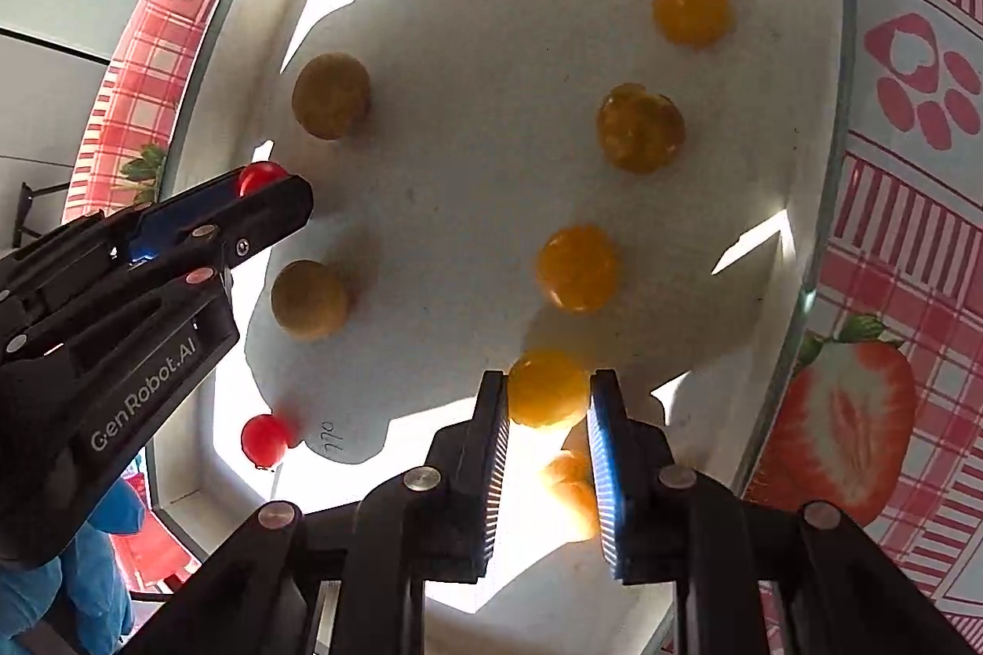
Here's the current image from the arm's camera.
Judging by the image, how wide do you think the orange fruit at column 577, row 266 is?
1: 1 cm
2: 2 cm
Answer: 2
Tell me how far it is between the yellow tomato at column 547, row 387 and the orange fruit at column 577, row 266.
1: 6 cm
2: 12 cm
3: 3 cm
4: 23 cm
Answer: 3
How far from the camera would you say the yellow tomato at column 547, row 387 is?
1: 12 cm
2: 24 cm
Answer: 1
